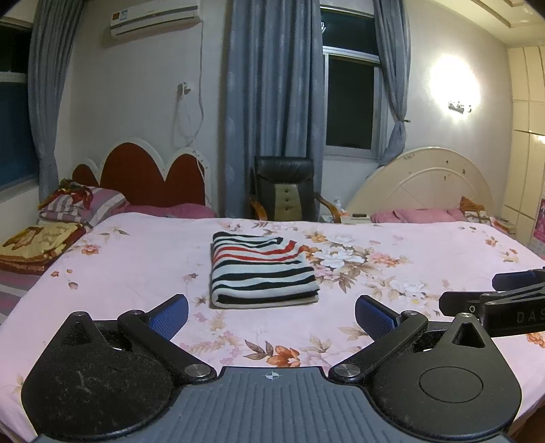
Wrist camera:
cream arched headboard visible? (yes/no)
yes
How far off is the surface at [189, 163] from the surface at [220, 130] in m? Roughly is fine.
My estimate is 0.4 m.
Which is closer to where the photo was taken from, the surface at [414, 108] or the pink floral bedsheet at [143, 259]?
The pink floral bedsheet at [143, 259] is closest.
